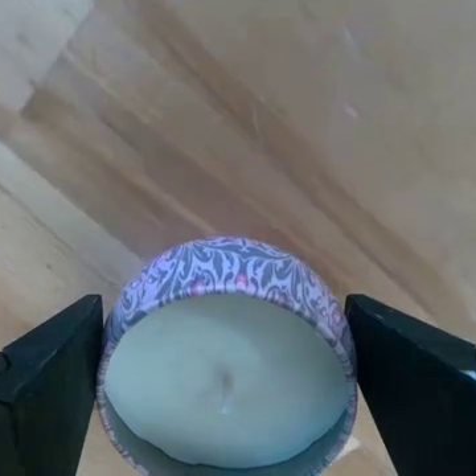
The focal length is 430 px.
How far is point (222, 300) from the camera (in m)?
0.090
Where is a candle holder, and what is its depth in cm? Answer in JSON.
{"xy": [217, 266], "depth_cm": 8.6}
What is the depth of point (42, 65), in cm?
10.5
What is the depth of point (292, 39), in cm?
9.7
